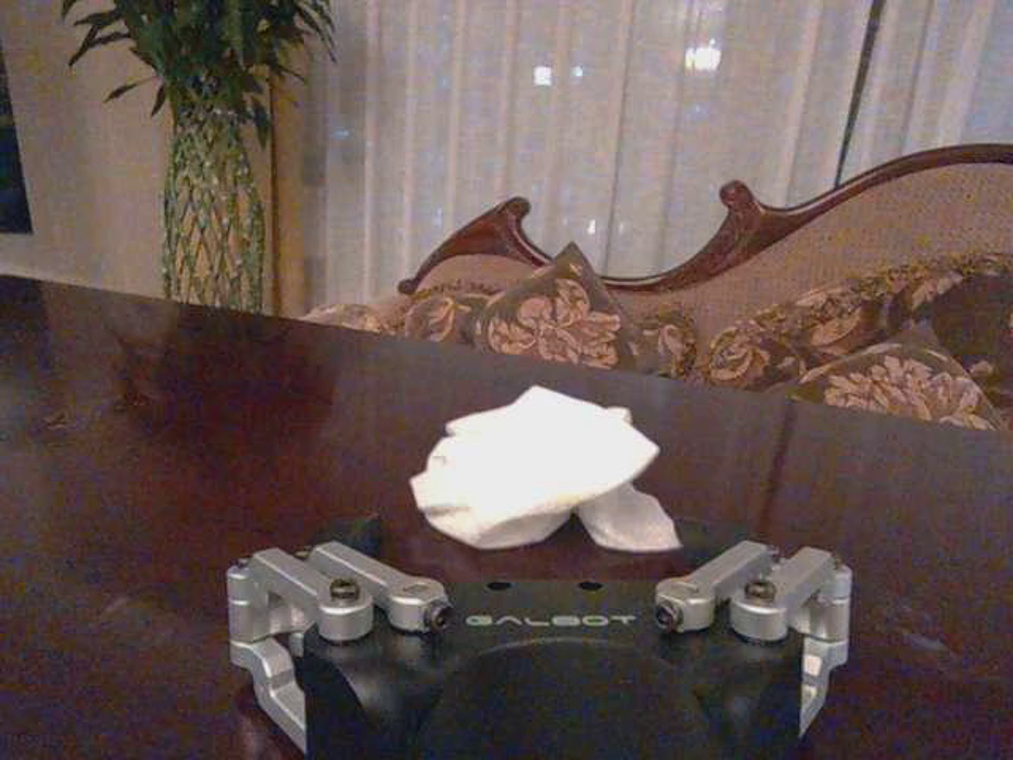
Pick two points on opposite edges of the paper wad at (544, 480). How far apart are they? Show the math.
True size: about 5.7 cm
Edges: (543, 538), (547, 388)
Size in pixels = sqrt((547 - 543)^2 + (538 - 388)^2) = 150 px
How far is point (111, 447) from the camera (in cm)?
26.7
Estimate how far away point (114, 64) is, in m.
2.39
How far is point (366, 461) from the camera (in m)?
0.27
